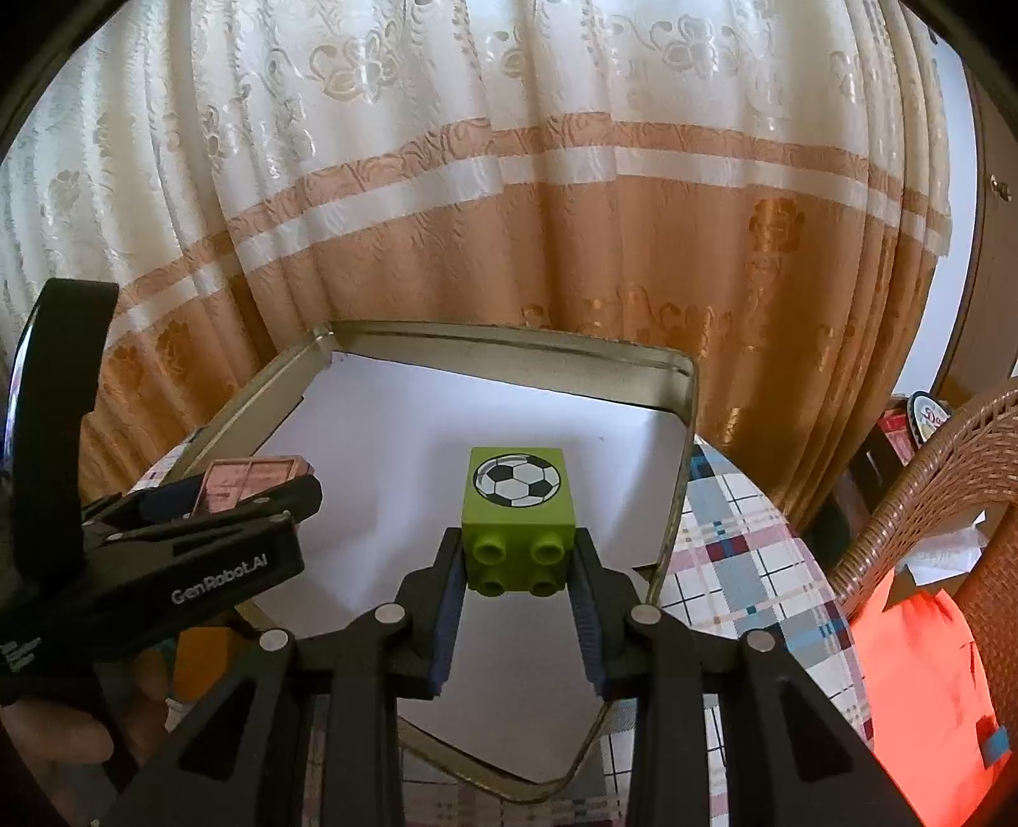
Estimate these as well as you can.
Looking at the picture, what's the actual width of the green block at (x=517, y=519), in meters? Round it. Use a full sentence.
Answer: The estimated width of the green block at (x=517, y=519) is 0.03 meters.
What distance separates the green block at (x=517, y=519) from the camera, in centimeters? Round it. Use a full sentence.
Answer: Relative to the camera, the green block at (x=517, y=519) sits at a depth of 10 centimeters.
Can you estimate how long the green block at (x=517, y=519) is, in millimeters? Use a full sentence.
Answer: A ruler laid along the green block at (x=517, y=519) would read about 46 millimeters.
